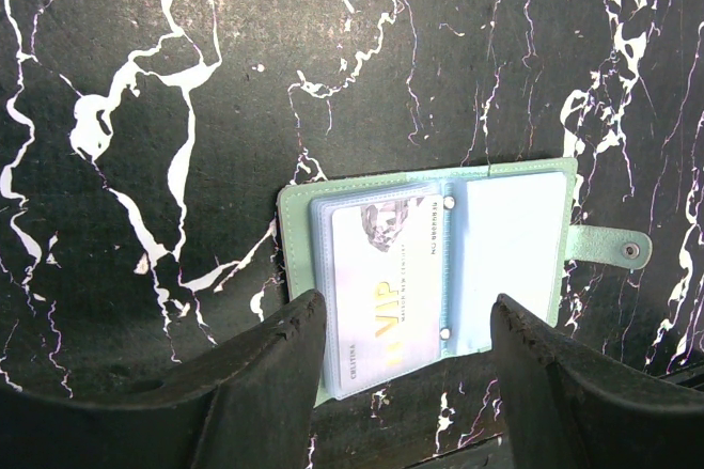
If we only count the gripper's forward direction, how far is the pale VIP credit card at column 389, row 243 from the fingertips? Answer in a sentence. The approach-axis offset between the TCP and the pale VIP credit card at column 389, row 243 is 1.8 in.
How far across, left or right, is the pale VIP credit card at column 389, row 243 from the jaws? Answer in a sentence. The TCP must translate sideways to align with the pale VIP credit card at column 389, row 243, by 0.3 in to the left.
